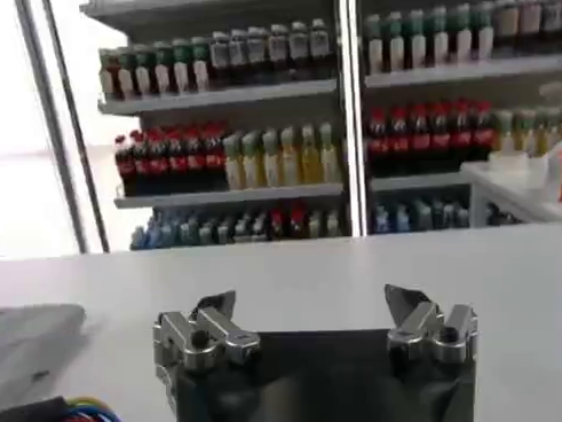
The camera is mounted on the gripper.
Is the spot at pixel <188, 312> farther from the camera than the spot at pixel <440, 154>, or is it the other way around?
A: the spot at pixel <440, 154>
B: the spot at pixel <188, 312>
Answer: A: the spot at pixel <440, 154>
Determine the distance from the spot at pixel <263, 305> to the spot at pixel <440, 154>.
A: 1.09m
B: 2.07m
C: 3.94m
D: 0.57m
Answer: A: 1.09m
Using depth, how far is the spot at pixel <443, 30> from the spot at pixel <302, 278>?
A: 1.76m
B: 0.72m
C: 1.13m
Answer: C: 1.13m
delta depth the spot at pixel <443, 30> vs the spot at pixel <302, 278>?
A: 0.51m
B: 1.45m
C: 1.03m
D: 0.72m
Answer: D: 0.72m
